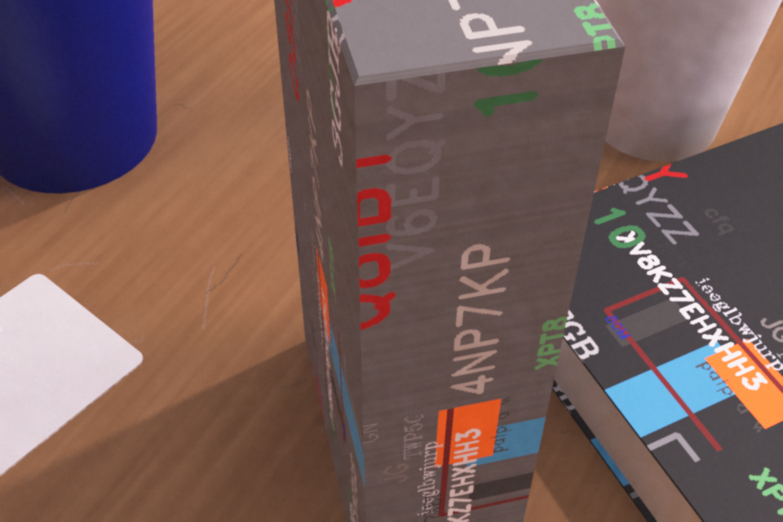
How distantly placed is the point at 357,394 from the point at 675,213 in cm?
16.2

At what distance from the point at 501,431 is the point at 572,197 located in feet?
0.218

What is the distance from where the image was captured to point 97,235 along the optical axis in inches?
13.78

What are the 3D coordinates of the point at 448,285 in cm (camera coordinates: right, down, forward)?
(0.9, 0.4, 17.2)

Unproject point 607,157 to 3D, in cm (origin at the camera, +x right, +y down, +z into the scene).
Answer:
(7.9, -3.8, 37.8)

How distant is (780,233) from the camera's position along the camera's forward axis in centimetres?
31.6

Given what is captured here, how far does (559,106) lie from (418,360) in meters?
0.059

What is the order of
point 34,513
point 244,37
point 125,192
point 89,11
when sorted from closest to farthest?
point 34,513 → point 89,11 → point 125,192 → point 244,37

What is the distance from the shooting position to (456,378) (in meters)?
0.193

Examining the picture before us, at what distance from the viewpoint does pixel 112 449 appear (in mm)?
294

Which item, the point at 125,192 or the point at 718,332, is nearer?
the point at 718,332

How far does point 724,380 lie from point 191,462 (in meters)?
0.150

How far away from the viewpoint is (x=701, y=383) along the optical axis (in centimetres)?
27.9

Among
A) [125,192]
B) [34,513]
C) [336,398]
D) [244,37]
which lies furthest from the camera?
[244,37]

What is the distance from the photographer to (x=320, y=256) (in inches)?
8.77

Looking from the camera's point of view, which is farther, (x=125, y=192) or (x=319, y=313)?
(x=125, y=192)

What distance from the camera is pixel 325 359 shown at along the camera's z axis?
256mm

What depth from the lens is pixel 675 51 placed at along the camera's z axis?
334 millimetres

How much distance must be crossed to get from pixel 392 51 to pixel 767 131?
244mm

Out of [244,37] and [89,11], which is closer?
[89,11]

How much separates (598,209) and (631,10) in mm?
66

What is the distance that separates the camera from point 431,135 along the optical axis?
0.479ft

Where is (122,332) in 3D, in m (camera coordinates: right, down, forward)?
(-0.084, 0.022, 0.322)
